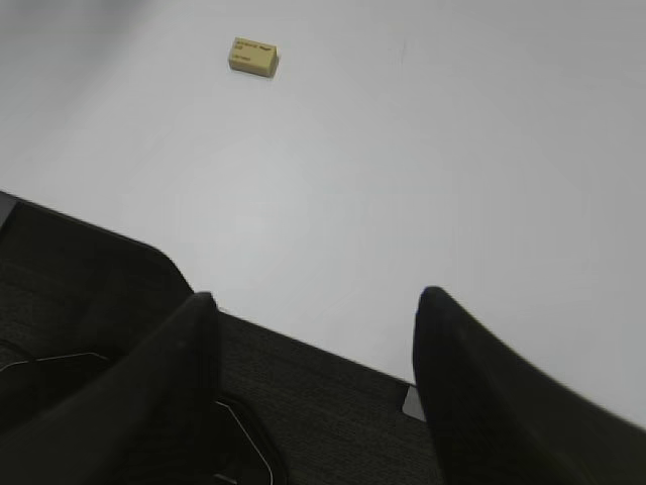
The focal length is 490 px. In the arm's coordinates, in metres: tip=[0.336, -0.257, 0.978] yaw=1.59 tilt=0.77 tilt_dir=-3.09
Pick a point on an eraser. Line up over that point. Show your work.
Eraser: pixel (249, 56)
Where the gripper would land: (330, 393)
Error right in the picture: about -0.053 m
Error up in the picture: about 0.222 m
Picture right, in the arm's axes = (cos(yaw), sin(yaw)) = (cos(1.59), sin(1.59)) = (-0.019, 1.000)
Picture up, in the arm's axes = (-sin(yaw), cos(yaw)) = (-1.000, -0.019)
Move = error right * picture right + error up * picture up = -0.053 * (-0.019, 1.000) + 0.222 * (-1.000, -0.019) = (-0.221, -0.057) m
Target = tip + move = (0.336, -0.257) + (-0.221, -0.057) = (0.115, -0.314) m
Distance to move = sqrt((-0.221)^2 + (-0.057)^2) = 0.228 m
Lined up already (within 0.02 m)? 0.228 >= 0.02, so no
